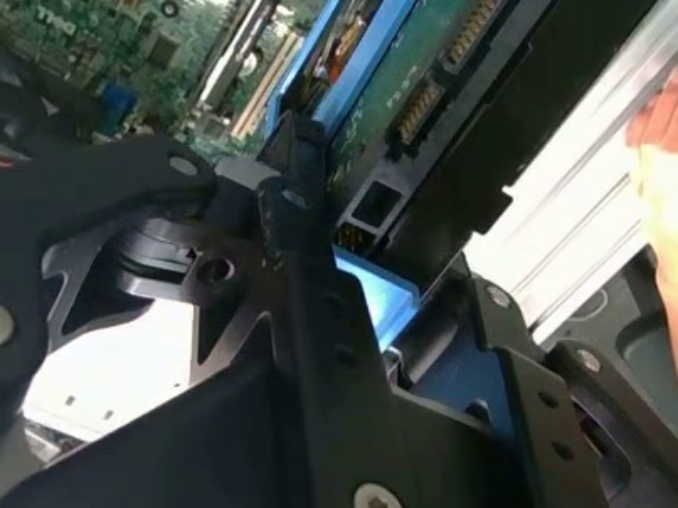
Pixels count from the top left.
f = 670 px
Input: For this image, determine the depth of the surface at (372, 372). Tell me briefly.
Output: About 0.082 meters.
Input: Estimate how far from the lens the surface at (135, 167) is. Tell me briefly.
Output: Roughly 0.101 meters from the viewpoint.
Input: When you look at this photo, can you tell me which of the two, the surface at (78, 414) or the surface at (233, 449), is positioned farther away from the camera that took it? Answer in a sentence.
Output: The surface at (78, 414) is the more distant one.
